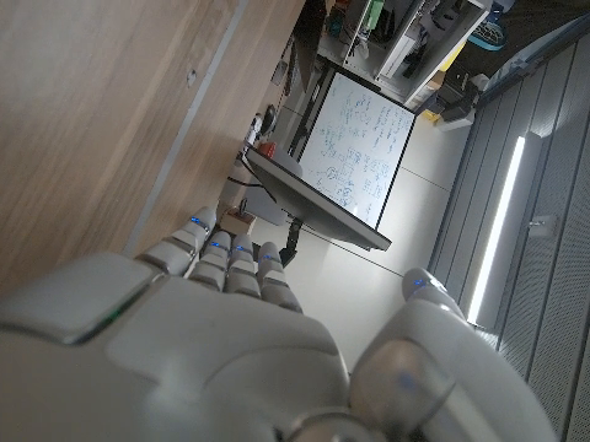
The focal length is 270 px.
From the camera's viewpoint, is the point at (240, 138) closer in than the dark flat computer monitor at (314, 208)? (Y/N) -> Y
Let me know the depth of the point at (452, 66). -> 2.009 m
am i right that the point at (365, 68) is further from camera than the point at (208, 89)
(Y/N) -> Y
how far between the dark flat computer monitor at (314, 208) and the point at (337, 154) -> 1.499 m
Camera-to-point at (354, 226) range? -> 0.590 m
Please report the distance between the lens and the point at (6, 253). -> 0.152 m
Need depth of the point at (337, 154) from the camera. -> 2.013 m
